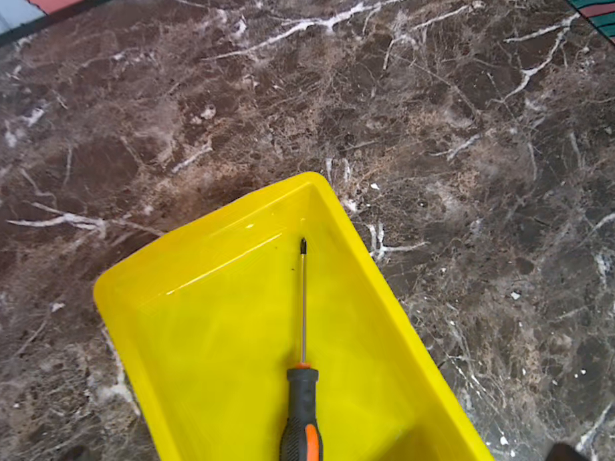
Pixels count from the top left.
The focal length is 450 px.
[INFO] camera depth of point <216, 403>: 35 centimeters
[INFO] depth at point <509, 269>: 41 centimeters
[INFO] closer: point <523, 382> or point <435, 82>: Point <523, 382>
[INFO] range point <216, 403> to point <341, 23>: 39 centimeters
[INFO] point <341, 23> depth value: 50 centimeters
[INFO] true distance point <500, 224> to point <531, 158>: 8 centimeters
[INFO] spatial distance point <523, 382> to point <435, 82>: 29 centimeters
